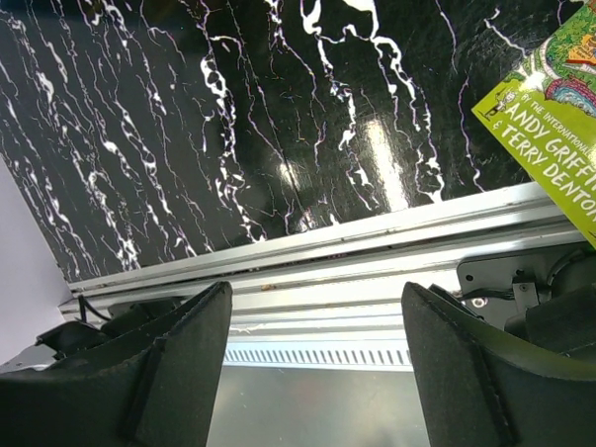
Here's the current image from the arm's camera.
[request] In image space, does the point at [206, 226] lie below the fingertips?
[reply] No.
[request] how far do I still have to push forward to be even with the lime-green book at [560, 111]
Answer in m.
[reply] 0.141 m.
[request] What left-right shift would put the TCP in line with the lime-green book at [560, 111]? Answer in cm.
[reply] 15.8 cm to the right.
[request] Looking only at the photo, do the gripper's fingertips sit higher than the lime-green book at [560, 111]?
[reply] No.
